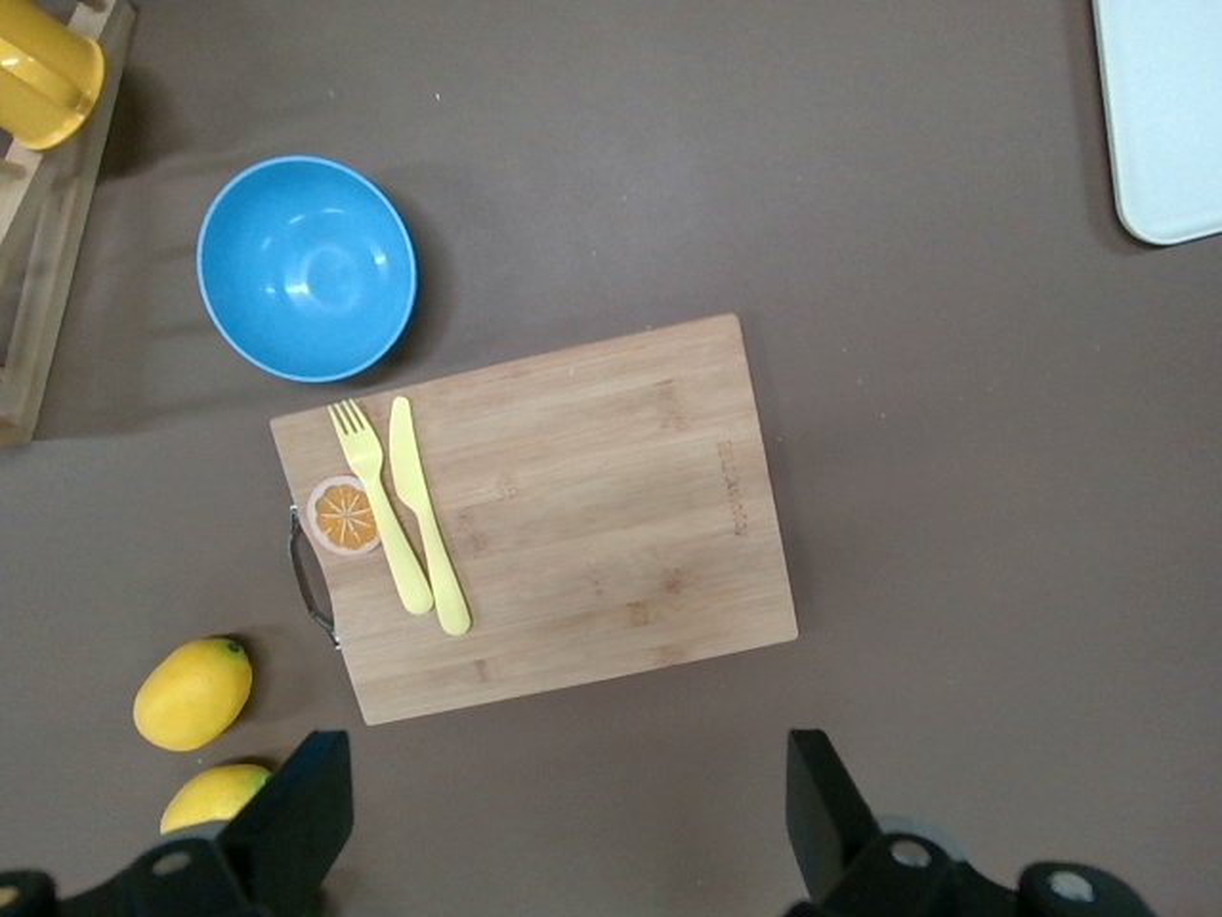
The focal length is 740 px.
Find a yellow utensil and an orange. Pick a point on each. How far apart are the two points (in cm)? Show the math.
Yellow utensil: at (363, 449), depth ≈ 50.7 cm
Orange: at (340, 514), depth ≈ 51.7 cm
Difference across the image ≈ 4.9 cm
Depth difference = 51.7 − 50.7 = 1.0 cm
Straight-line distance = √(difference across the image² + depth difference²) = √(4.9² + 1.0²) = 5.0 cm
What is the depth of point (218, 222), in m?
0.452
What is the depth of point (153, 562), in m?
0.542
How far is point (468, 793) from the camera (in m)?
0.574
